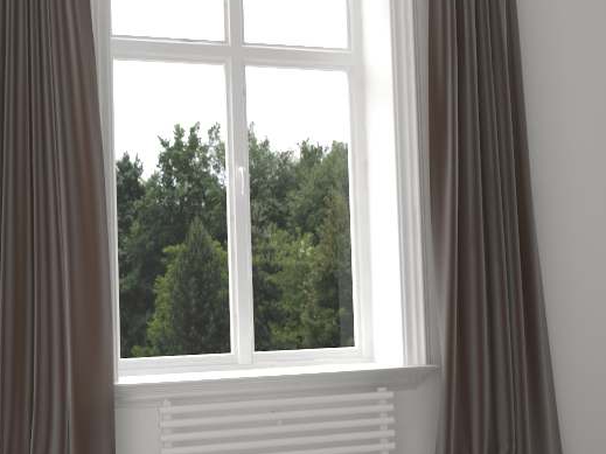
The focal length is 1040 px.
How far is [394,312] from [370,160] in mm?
657

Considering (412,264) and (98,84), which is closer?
(98,84)

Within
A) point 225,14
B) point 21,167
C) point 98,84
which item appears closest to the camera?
point 21,167

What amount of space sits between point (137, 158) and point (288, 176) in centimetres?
63

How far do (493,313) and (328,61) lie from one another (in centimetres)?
125

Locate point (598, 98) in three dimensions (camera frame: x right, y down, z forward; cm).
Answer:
(126, -55, 442)

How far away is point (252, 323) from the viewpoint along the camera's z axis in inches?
164

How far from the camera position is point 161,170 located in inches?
162

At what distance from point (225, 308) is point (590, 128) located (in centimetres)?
172

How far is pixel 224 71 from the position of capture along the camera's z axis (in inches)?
166

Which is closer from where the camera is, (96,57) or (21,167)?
(21,167)

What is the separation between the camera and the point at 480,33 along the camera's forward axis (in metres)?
4.13

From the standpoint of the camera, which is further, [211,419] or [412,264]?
[412,264]

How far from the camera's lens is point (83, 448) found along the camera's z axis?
340 centimetres

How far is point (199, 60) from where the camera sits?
4.17m

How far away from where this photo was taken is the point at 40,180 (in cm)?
346

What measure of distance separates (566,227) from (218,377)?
63.9 inches

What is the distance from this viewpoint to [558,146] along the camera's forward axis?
4.33m

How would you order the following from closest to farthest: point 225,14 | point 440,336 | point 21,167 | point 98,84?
1. point 21,167
2. point 98,84
3. point 440,336
4. point 225,14

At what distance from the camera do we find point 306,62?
170 inches

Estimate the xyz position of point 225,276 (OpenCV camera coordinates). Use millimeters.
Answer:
(-309, 197, 4160)

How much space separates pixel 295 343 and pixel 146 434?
83 cm

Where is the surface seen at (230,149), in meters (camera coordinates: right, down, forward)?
(-0.29, -0.31, 4.19)
